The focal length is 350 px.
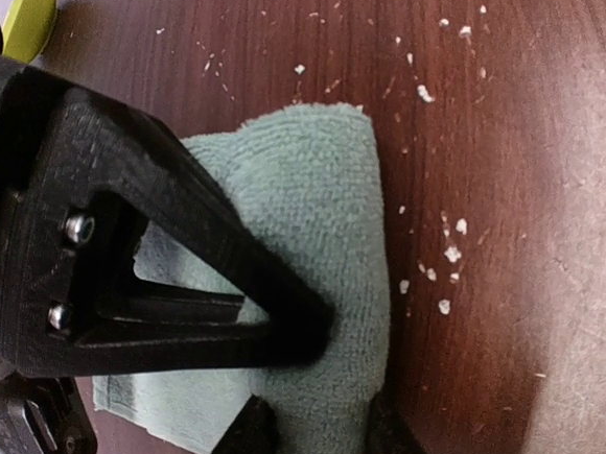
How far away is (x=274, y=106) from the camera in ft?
0.40

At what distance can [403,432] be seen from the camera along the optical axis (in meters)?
0.07

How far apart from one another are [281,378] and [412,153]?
0.07 m

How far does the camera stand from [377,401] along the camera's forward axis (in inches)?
3.28

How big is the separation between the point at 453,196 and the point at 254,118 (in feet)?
0.25

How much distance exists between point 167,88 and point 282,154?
0.10 metres

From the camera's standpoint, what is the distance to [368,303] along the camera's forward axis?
0.09 meters

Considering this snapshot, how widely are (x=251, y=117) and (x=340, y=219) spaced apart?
6.2cm

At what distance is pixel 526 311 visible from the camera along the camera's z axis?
0.08 meters

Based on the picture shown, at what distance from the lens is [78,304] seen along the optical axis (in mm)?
70

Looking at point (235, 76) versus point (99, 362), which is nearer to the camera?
point (99, 362)

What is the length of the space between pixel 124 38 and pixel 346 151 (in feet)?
0.61

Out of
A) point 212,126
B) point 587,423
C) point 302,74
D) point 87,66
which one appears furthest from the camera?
point 87,66

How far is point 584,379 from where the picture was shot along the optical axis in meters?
0.07

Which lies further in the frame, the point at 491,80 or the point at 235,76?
the point at 235,76

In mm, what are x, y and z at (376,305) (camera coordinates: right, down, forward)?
(19, 20, 88)

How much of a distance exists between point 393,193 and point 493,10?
0.07m

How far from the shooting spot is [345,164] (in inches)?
3.44

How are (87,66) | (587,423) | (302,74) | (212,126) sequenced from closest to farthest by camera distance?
1. (587,423)
2. (302,74)
3. (212,126)
4. (87,66)

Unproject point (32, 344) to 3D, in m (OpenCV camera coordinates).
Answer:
(-0.063, 0.027, 0.062)

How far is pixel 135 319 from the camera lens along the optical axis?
0.251 feet

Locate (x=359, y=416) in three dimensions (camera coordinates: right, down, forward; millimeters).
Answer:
(15, 51, 83)

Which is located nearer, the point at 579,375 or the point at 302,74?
the point at 579,375
